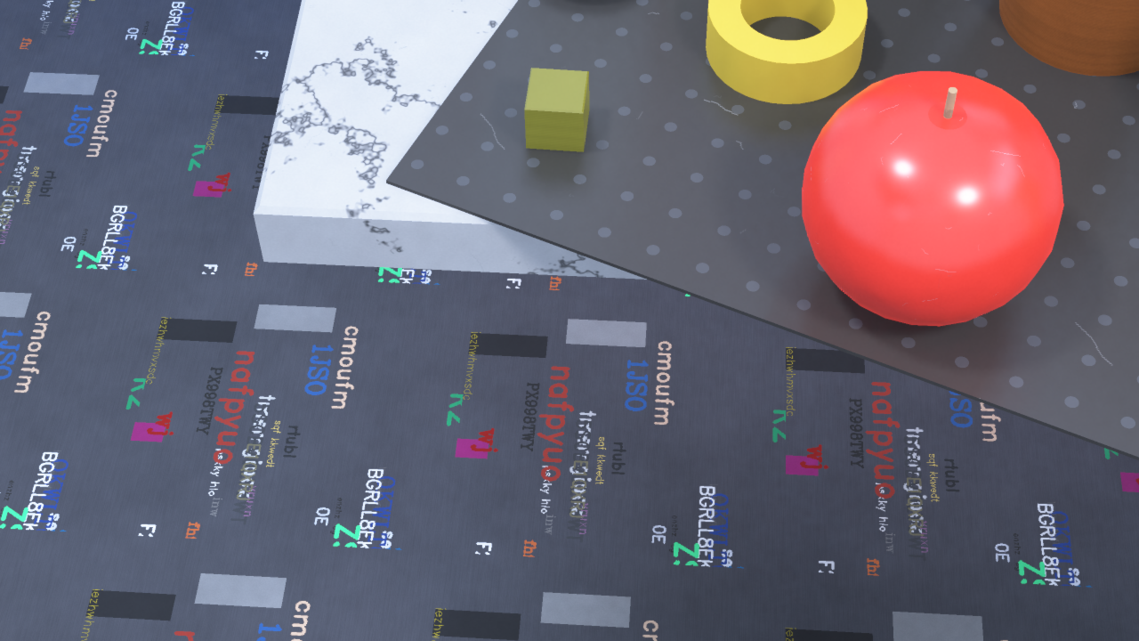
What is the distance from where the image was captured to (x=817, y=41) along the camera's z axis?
25.11 inches

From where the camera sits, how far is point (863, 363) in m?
1.415

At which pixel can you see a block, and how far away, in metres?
(557, 109), 0.620 metres

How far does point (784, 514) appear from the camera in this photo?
133.6 cm

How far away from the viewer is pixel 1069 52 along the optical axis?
0.646 meters

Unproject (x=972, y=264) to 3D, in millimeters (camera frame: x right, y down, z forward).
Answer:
(114, -16, 541)

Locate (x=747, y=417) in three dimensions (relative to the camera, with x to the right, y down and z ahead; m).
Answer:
(0.129, 0.070, 1.387)

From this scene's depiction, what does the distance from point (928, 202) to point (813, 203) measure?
0.039m

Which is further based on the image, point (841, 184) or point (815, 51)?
point (815, 51)

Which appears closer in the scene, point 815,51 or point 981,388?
point 981,388

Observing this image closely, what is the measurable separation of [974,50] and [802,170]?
0.276ft

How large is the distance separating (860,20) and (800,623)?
710 millimetres

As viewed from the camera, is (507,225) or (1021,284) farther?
(507,225)

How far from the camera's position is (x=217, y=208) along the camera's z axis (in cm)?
151.7

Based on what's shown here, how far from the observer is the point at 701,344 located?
1.428 meters

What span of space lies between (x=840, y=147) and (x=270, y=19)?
3.823 ft

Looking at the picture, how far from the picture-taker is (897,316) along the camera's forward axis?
564 millimetres

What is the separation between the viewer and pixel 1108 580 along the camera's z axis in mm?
1300
